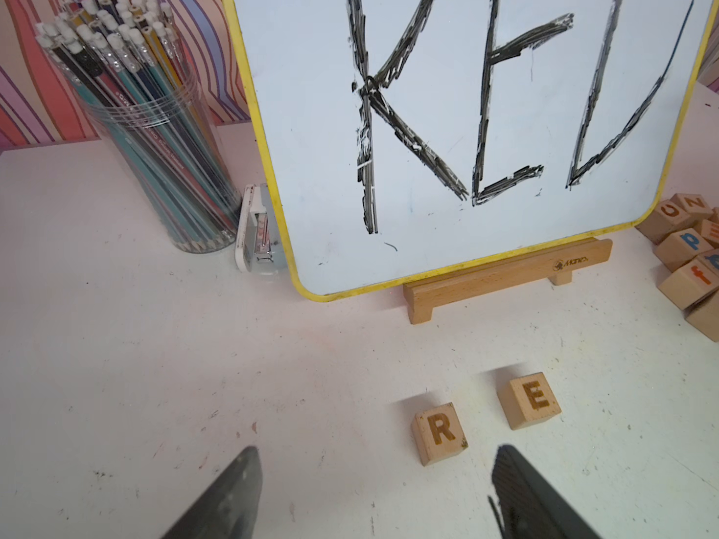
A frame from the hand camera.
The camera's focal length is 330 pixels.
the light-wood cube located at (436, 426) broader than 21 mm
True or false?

true

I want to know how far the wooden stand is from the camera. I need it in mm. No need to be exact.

That's 283 mm.

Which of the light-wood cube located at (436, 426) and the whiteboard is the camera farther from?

That's the light-wood cube.

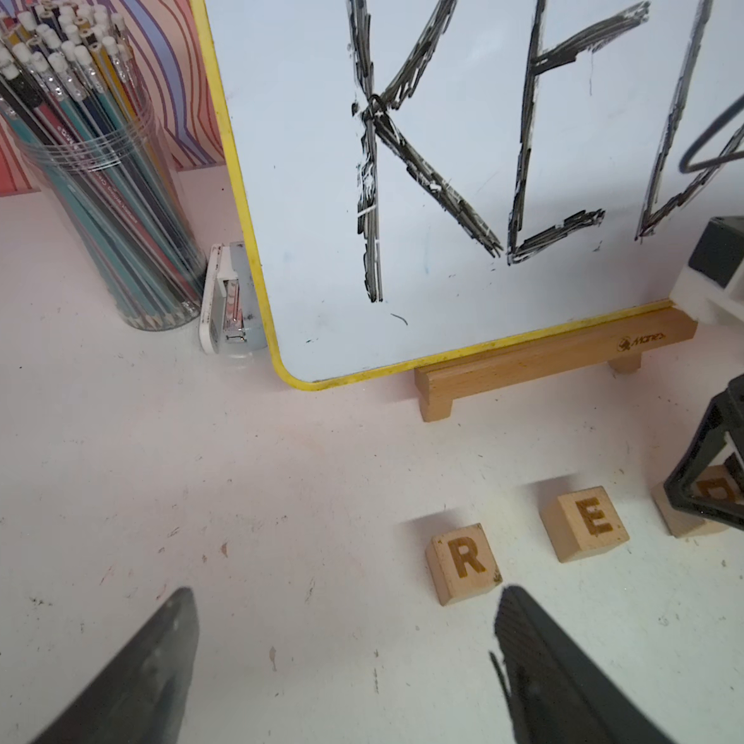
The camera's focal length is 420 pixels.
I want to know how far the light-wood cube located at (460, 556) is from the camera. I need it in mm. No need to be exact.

That's 225 mm.

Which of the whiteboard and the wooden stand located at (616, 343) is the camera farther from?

That's the wooden stand.

